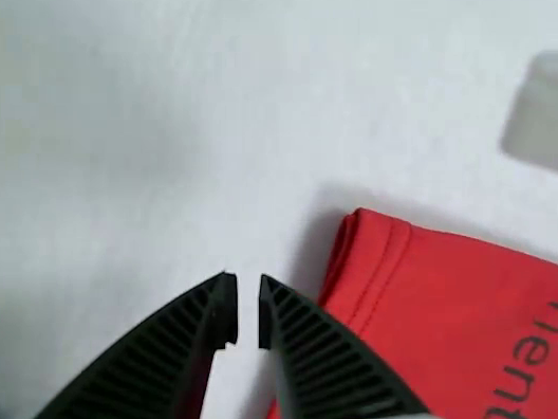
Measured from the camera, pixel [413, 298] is 18.3 cm away.
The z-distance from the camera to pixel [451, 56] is 18.0 cm.
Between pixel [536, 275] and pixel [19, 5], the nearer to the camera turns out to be pixel [19, 5].
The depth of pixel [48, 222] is 16.9 cm.
